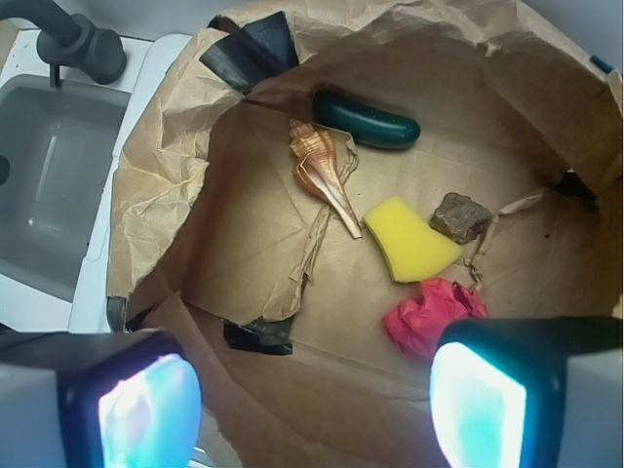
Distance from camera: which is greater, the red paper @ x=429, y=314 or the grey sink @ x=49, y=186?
I'd go with the grey sink.
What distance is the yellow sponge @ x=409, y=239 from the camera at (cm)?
That's 18.9cm.
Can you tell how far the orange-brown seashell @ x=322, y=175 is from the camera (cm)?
The orange-brown seashell @ x=322, y=175 sits about 20.6cm away.
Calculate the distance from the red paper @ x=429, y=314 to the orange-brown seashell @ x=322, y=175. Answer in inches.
Straight line: 4.1in.
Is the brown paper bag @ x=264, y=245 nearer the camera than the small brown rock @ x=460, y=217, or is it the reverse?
Going with the small brown rock.
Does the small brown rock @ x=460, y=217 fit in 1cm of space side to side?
no
